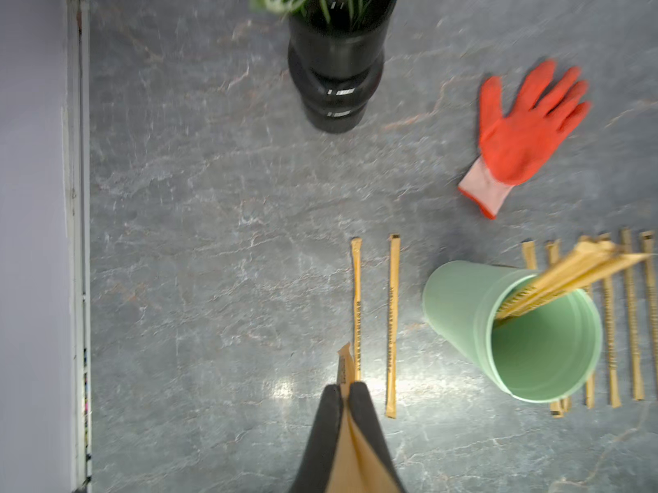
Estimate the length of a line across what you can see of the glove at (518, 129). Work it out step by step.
Physical span ≈ 12.7 cm
Opposite edges: (480, 95), (549, 157)
Apparent span = √((549 - 480)² + (157 - 95)²) = 93 px
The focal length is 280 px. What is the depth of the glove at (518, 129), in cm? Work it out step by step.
Distance = focal length · physical span / apparent span = 280 · 12.7 / 93 = 38.2 cm
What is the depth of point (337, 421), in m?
0.075
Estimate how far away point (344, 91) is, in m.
0.290
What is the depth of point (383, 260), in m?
0.392
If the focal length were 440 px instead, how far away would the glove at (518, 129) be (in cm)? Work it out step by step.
Distance = focal length · physical span / apparent span = 440 · 12.7 / 93 = 60.1 cm
